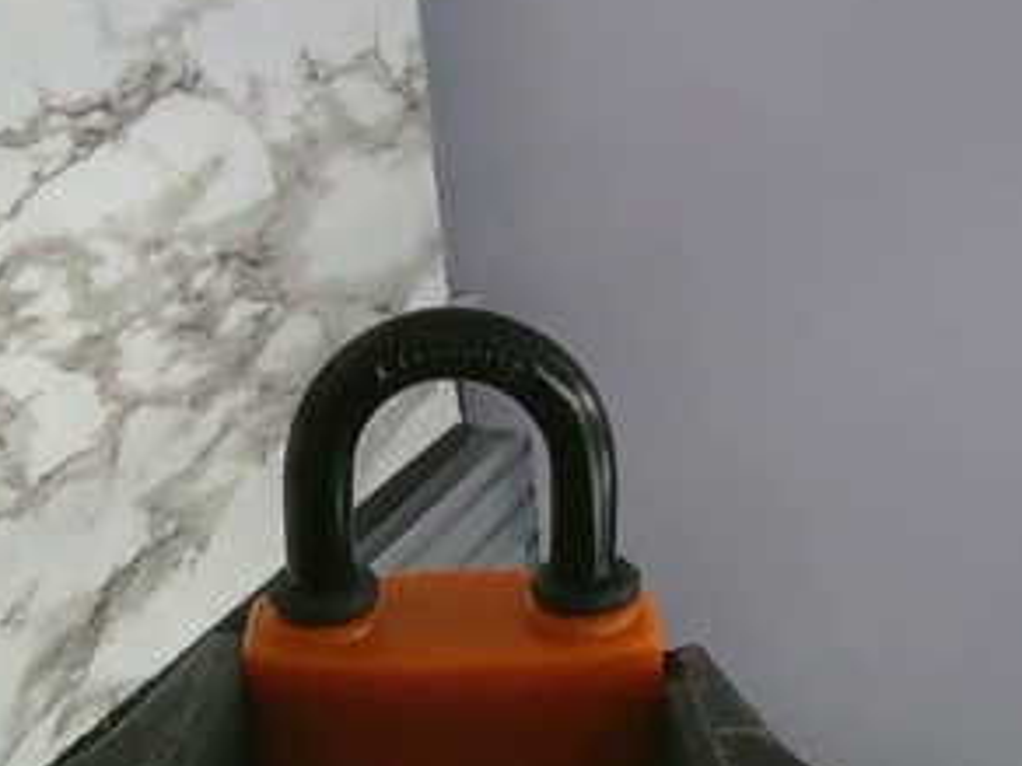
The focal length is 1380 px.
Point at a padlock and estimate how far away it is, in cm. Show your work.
Position in the image: (456, 722)
Edge pixels: (246, 655), (663, 655)
Size in the image = 663 - 246 = 417 px
Actual size ≈ 4.0 cm
Distance from the camera = focal length × actual size / size in the image = 1380 × 4.0 / 417 = 13.2 cm
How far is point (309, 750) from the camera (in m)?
0.134
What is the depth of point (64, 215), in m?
0.443
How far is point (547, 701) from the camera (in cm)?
13.3
